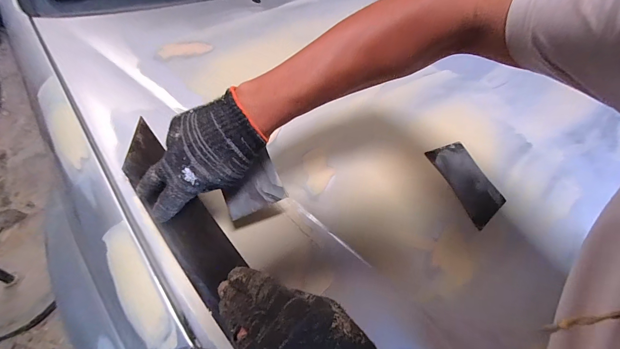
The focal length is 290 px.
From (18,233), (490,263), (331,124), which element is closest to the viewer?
(490,263)

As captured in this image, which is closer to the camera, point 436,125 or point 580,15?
point 580,15

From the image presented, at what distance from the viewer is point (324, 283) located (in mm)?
344

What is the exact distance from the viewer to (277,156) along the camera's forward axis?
1.414 feet

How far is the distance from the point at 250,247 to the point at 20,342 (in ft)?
4.43

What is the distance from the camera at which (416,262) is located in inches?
14.35

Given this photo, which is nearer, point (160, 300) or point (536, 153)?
point (160, 300)

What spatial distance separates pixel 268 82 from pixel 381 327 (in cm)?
29.2

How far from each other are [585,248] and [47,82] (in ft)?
2.42

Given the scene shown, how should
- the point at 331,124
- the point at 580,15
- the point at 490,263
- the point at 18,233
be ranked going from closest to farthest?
the point at 580,15 → the point at 490,263 → the point at 331,124 → the point at 18,233

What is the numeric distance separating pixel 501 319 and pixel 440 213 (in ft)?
0.46

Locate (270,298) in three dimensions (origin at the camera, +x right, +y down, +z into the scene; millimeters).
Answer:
(-31, 96, 223)

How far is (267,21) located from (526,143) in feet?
1.82

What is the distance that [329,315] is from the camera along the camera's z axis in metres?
0.22

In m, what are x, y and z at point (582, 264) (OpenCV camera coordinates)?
(0.230, 0.076, 0.240)

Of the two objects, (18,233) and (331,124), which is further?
(18,233)

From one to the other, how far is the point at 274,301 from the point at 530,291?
0.33 m

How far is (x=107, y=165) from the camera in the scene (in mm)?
399

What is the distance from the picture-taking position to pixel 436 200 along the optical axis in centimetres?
40.6

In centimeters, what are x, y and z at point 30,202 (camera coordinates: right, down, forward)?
(-140.6, 14.0, 143.6)

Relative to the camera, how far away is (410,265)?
0.36 m

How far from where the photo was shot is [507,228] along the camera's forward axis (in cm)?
38.5

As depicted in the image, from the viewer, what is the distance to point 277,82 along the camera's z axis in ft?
0.91
